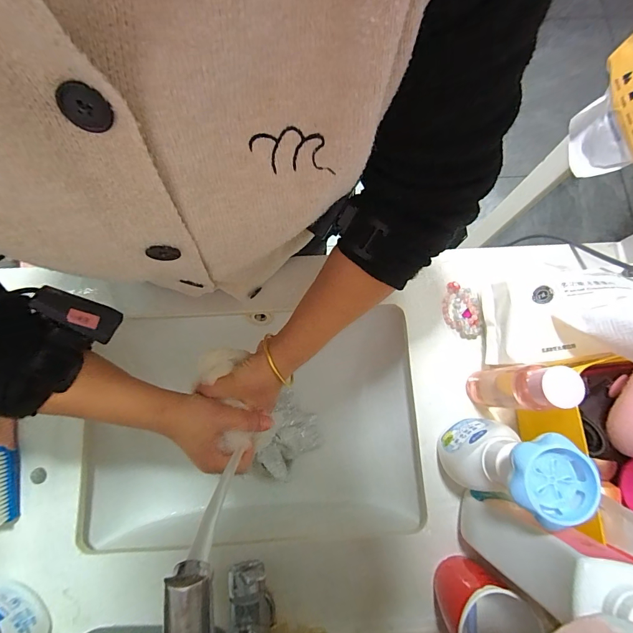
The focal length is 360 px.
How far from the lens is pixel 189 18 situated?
13.0 cm

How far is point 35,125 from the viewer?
14.8 cm

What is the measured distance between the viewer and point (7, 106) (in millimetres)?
138

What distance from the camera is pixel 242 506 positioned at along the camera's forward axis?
57.1 cm

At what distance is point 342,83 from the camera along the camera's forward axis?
16.5cm

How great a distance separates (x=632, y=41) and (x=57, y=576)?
935 mm

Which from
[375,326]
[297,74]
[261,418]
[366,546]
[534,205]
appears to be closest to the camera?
[297,74]

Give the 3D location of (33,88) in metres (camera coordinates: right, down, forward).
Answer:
(-0.112, -0.090, 0.142)

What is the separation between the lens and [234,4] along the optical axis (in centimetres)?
12.8

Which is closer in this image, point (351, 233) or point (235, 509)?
point (351, 233)

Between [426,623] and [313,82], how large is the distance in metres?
0.554

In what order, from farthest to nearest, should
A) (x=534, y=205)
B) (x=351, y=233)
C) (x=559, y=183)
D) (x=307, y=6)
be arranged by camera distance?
1. (x=534, y=205)
2. (x=559, y=183)
3. (x=351, y=233)
4. (x=307, y=6)

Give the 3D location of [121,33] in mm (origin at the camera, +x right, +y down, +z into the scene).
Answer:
(-76, -110, 139)

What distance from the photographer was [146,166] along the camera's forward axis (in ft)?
0.572

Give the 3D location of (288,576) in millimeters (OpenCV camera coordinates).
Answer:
(-35, 325, 445)

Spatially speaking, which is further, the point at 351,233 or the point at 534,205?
the point at 534,205

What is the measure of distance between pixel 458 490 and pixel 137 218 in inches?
18.27

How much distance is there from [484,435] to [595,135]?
17.04 inches

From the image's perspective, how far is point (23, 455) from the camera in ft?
1.478

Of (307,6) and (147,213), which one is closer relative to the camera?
(307,6)

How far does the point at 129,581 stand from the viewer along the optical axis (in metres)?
0.433

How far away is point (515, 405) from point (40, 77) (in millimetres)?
476

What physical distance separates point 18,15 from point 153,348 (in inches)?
21.06
